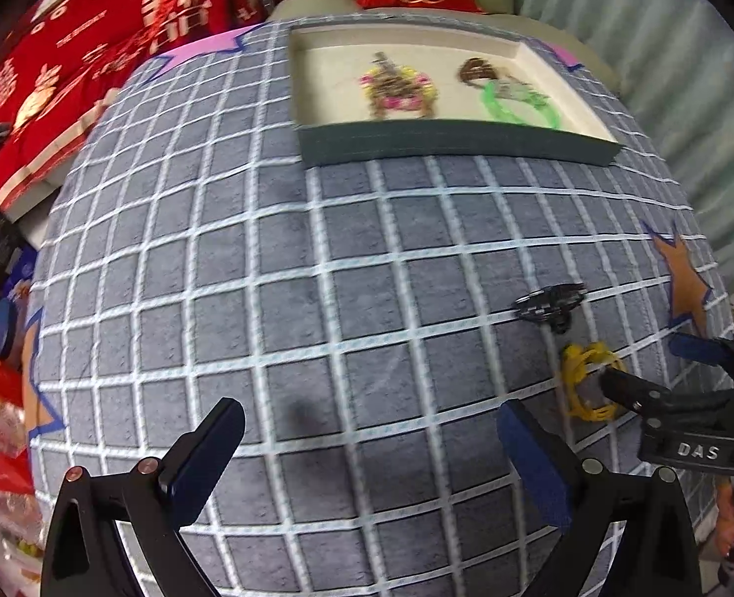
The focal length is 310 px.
Tell me the distance from the viewpoint to pixel (511, 223).
It's about 175 millimeters away.
Work out how far pixel (235, 253) is from the camera's viewpoint.
Maybe 159 millimeters.
Measure the straight-line distance from pixel (235, 253) to pixel (371, 435).
Close to 120 millimeters.
What distance separates pixel (383, 106) from the camera?
Its depth is about 203 millimeters.
distance camera pixel (531, 501)
Depth: 119 millimeters.
What's the camera depth reading for pixel (386, 317)?
I'd say 150 millimeters.
What is the distance between the camera and pixel (318, 97)?
About 208 millimeters from the camera.
